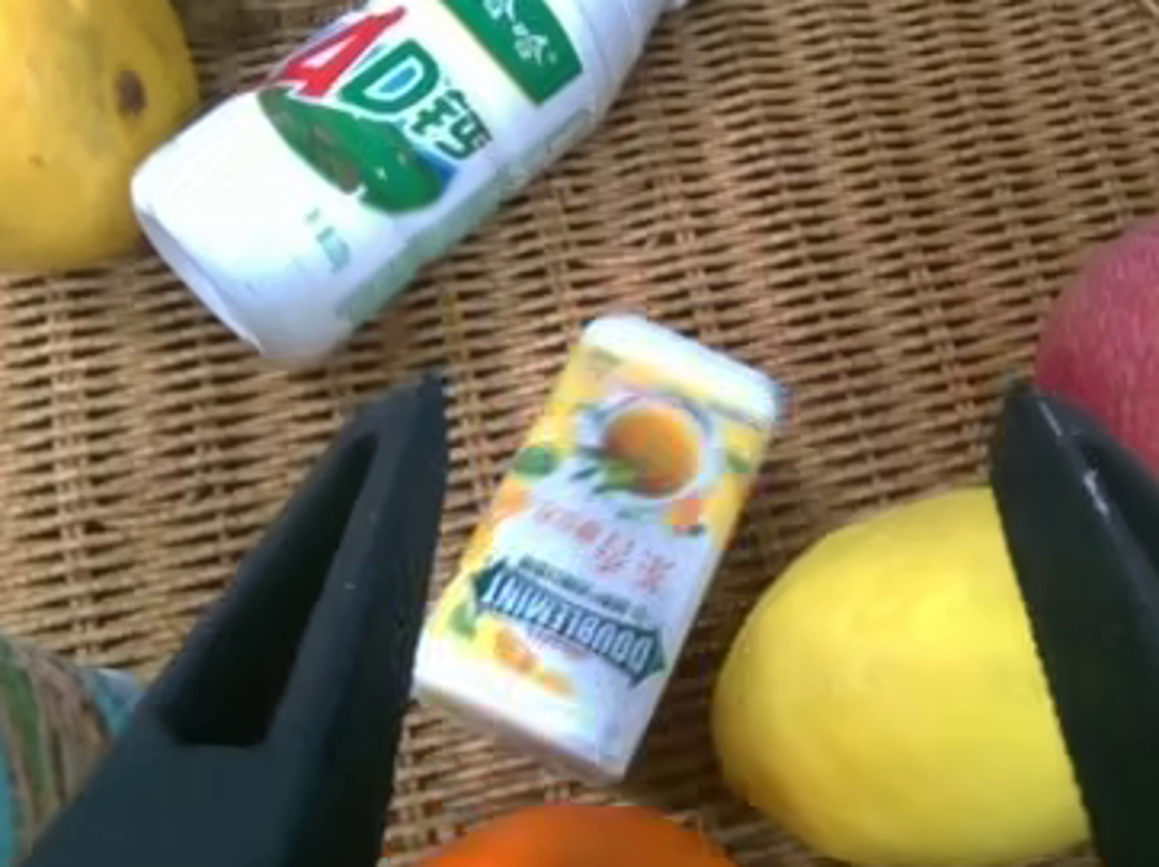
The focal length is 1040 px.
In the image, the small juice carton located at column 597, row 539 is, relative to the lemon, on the left.
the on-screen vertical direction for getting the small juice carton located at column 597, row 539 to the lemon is down
